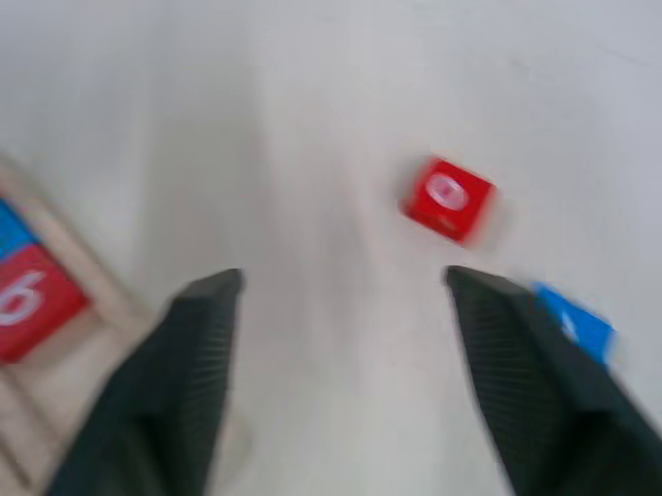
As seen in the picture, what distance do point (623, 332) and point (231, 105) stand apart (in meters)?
0.202

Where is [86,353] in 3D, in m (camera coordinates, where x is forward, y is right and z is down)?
(0.151, -0.088, 0.040)

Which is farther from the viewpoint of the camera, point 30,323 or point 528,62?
point 528,62

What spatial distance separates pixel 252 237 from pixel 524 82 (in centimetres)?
16.6

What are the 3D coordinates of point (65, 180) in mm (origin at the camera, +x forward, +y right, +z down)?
(184, -116, -30)

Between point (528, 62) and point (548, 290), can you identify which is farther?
point (528, 62)

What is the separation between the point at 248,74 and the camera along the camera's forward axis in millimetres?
224

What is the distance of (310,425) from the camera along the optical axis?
0.133 meters

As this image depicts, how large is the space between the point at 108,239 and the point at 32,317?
0.129 feet

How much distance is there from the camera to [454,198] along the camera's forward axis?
17.6cm

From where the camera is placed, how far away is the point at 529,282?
0.162 meters

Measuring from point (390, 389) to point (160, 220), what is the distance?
0.116 metres

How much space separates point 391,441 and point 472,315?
2.56 inches

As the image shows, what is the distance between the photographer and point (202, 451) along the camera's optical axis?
7.2cm

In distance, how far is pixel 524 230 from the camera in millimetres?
173

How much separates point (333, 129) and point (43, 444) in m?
0.174

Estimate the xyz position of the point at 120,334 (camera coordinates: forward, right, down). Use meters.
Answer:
(0.152, -0.075, 0.032)

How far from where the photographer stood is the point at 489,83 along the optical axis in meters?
0.217

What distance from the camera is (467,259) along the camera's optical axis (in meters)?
0.167

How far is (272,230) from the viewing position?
6.97 inches

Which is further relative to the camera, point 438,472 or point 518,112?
point 518,112
